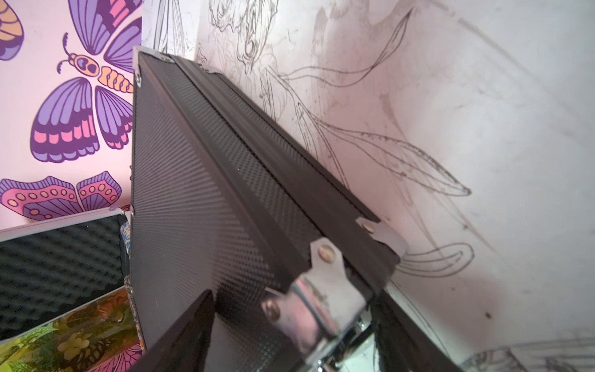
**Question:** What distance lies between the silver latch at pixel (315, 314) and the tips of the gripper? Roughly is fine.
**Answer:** The gap is 2 in.

